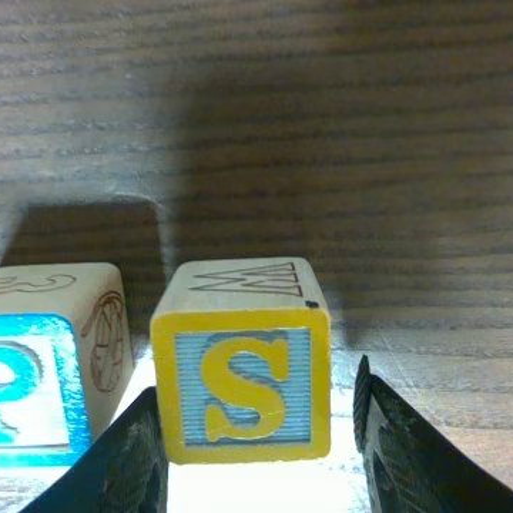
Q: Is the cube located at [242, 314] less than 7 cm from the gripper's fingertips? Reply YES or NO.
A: YES
